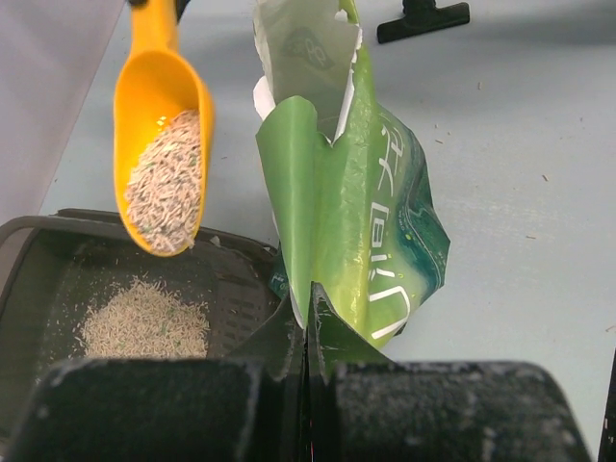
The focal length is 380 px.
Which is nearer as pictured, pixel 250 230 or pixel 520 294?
pixel 520 294

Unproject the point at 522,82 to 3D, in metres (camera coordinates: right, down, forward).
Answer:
(0.218, -0.157, 0.385)

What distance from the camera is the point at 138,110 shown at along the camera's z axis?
0.24 metres

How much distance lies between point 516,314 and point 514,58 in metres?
0.27

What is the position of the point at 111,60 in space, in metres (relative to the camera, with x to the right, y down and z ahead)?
(-0.300, -0.261, 0.559)

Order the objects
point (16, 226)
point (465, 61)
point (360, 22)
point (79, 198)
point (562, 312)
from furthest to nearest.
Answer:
point (79, 198)
point (360, 22)
point (465, 61)
point (16, 226)
point (562, 312)

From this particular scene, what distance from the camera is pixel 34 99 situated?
0.50m

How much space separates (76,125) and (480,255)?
57.2 cm

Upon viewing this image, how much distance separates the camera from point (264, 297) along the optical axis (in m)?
0.33

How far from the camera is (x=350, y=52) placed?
0.19m

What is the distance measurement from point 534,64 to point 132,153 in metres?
0.40

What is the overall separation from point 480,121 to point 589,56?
120 millimetres

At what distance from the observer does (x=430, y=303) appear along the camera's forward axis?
36.1cm

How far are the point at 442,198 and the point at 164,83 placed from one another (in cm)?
27.5

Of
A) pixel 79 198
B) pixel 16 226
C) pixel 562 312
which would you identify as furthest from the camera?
pixel 79 198

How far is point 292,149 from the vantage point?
0.14 metres

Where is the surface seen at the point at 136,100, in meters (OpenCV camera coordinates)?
(-0.112, -0.085, 0.238)

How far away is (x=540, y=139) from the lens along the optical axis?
1.208ft

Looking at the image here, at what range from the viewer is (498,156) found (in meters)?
0.38

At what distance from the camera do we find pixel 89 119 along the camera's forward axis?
0.54 metres

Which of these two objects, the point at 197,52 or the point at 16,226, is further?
the point at 197,52

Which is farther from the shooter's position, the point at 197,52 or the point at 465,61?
the point at 197,52

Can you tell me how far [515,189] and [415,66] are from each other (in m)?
0.18
